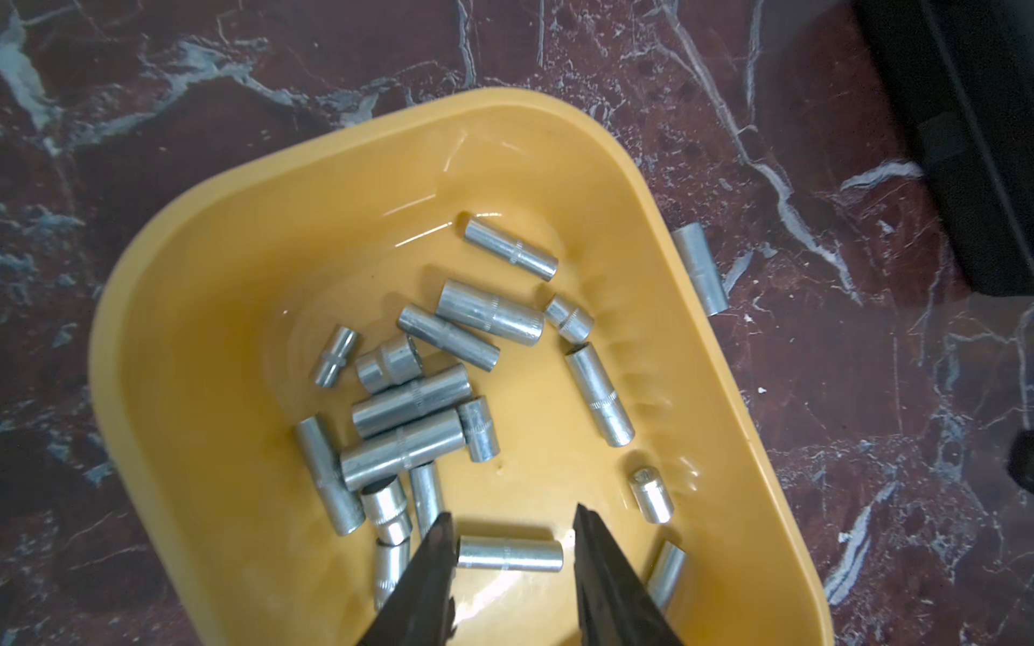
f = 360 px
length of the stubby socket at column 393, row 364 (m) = 0.025
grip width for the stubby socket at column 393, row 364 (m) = 0.016
